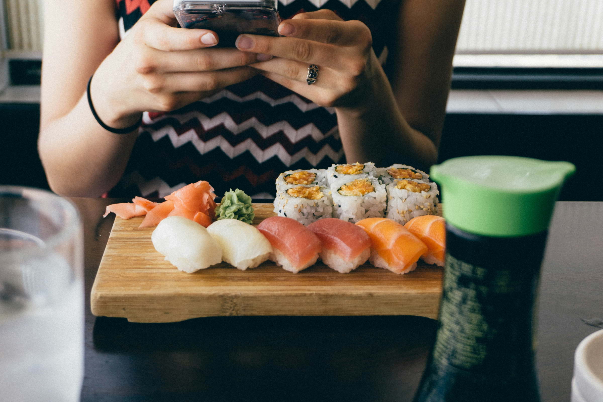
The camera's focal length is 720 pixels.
- What's the depth to the white fish nigiri near [186, 244]?
- About 45.4 centimeters from the camera.
- What's the depth to the salmon nigiri near [392, 245]?
- About 46.8 centimeters from the camera.
- What's the depth to the uramaki roll with sesame seeds near [304, 203]?
- About 53.4 centimeters from the camera.
- What's the depth to the sushi platter near [250, 288]?
- About 44.0 centimeters from the camera.
- What's the depth to the spot at [344, 300]?
- About 43.5 centimeters from the camera.
- What's the depth to the black bracelet near [101, 121]?
- About 57.9 centimeters from the camera.
